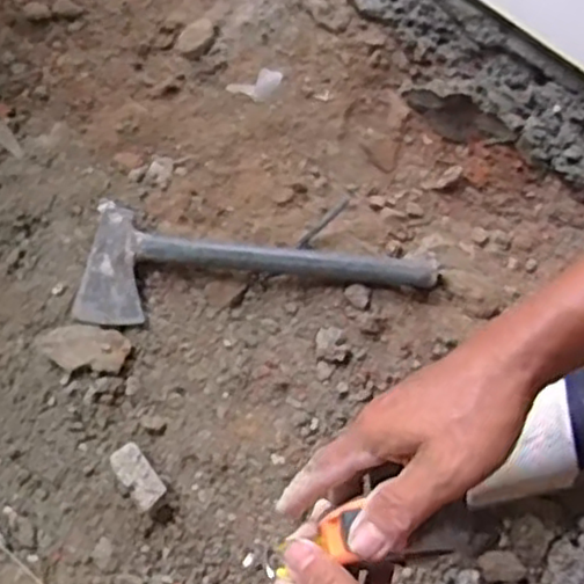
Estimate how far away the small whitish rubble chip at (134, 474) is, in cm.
56.1
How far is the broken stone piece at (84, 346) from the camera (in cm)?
58.8
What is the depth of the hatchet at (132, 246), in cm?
60.6
